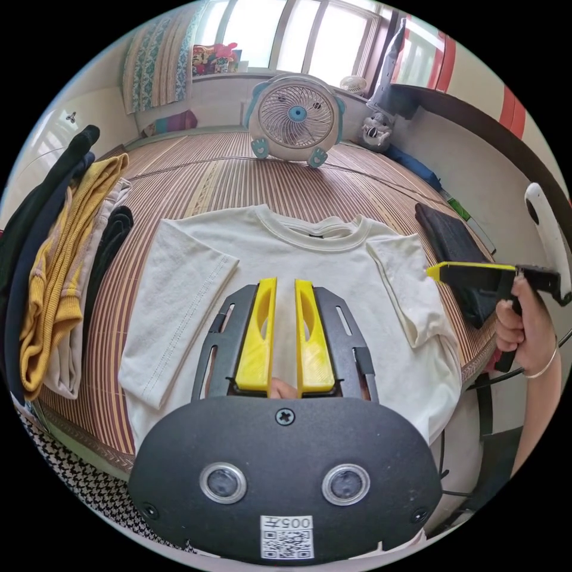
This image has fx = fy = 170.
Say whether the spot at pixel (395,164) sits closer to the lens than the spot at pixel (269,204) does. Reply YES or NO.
NO.
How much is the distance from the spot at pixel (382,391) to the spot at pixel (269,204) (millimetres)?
347 millimetres.
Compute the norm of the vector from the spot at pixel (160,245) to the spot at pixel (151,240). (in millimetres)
46 millimetres.
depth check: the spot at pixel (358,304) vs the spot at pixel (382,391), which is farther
The spot at pixel (358,304).
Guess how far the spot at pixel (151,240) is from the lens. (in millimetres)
208 millimetres.
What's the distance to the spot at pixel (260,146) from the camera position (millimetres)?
387 millimetres.
